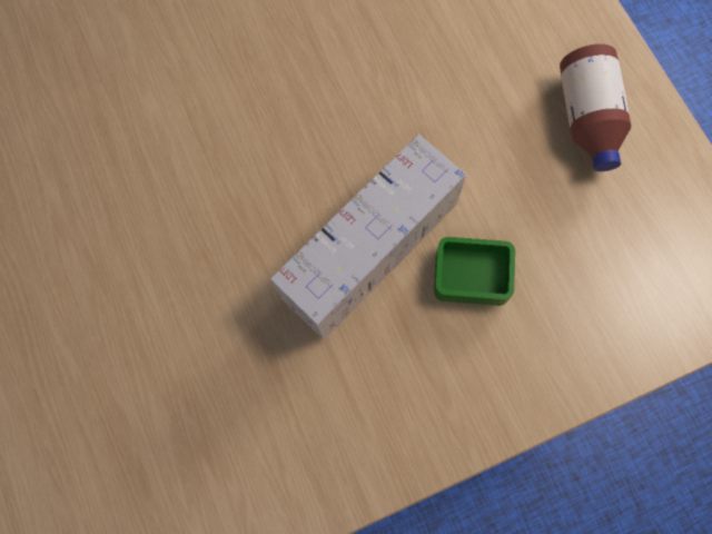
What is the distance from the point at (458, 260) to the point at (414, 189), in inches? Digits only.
5

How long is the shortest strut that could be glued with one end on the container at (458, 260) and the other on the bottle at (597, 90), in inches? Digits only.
5

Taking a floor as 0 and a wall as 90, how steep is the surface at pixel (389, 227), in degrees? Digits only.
0

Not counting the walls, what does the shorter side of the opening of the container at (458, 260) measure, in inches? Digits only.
2

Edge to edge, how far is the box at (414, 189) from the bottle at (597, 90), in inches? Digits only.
6

